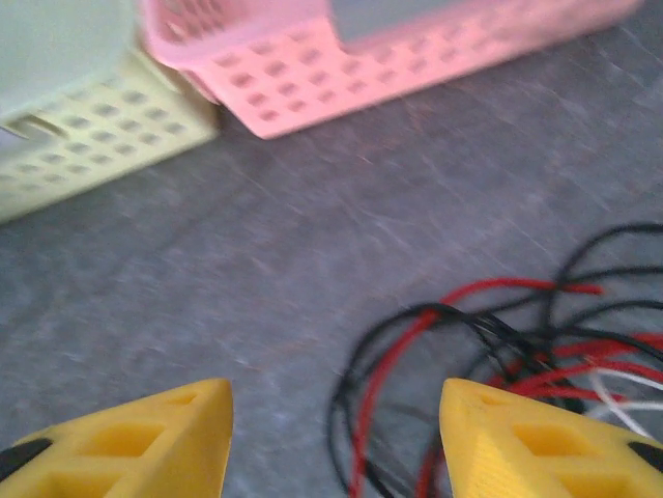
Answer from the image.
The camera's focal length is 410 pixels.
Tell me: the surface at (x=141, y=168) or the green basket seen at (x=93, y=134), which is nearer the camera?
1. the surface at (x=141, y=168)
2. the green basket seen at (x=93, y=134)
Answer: 2.
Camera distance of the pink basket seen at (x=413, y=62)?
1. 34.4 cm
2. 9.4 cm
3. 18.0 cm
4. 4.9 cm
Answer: 3.
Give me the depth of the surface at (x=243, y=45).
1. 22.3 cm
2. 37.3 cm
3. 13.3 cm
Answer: 3.
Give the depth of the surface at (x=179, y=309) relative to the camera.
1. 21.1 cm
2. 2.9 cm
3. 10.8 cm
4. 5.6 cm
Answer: 1.
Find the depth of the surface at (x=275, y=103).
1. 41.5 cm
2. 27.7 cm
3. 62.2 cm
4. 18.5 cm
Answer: 4.
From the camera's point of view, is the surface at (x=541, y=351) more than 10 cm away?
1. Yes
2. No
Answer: 1.
